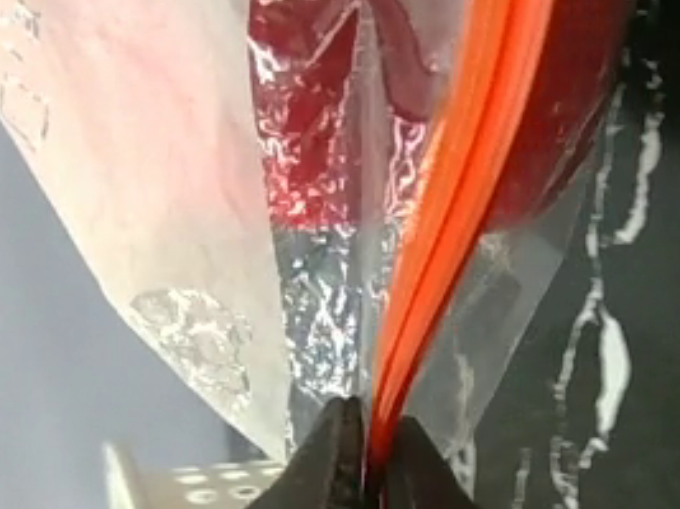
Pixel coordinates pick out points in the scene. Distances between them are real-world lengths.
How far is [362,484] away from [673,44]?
91 millimetres

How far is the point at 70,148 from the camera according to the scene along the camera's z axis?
14.4 cm

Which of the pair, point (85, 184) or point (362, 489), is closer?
point (362, 489)

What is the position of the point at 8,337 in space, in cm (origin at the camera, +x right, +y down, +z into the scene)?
(-19.9, 5.0, 60.9)

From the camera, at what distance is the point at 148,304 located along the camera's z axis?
15.1 cm

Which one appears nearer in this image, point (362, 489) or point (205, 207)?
point (362, 489)

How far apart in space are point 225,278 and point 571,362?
3.66 inches

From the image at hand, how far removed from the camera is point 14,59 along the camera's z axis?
5.52 inches

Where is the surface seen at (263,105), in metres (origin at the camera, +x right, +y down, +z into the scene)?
(-0.010, -0.019, 0.129)

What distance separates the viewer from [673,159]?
16.3cm

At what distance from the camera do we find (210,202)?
14.0cm

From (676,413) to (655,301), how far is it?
0.068 ft

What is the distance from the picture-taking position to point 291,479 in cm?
11.1

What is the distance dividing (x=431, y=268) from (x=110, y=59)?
56 millimetres

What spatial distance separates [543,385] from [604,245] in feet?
0.151

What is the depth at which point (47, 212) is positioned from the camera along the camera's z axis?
0.576 m

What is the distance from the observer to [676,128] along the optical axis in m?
0.161

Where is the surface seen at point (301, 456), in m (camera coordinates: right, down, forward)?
(-0.005, 0.025, 0.121)

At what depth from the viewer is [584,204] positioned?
0.625ft
